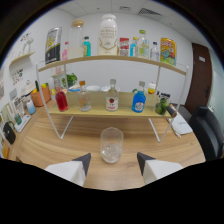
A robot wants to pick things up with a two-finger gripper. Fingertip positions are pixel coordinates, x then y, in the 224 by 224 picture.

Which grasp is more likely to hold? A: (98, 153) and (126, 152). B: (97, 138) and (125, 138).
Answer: B

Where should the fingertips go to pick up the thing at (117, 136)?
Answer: [[97, 141], [126, 142]]

